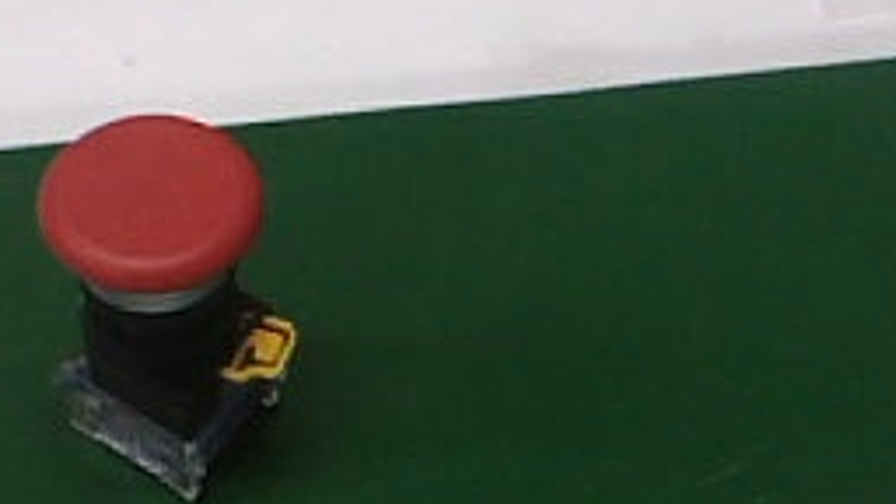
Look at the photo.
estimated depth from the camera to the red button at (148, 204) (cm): 29.7
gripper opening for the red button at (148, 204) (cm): 3.8
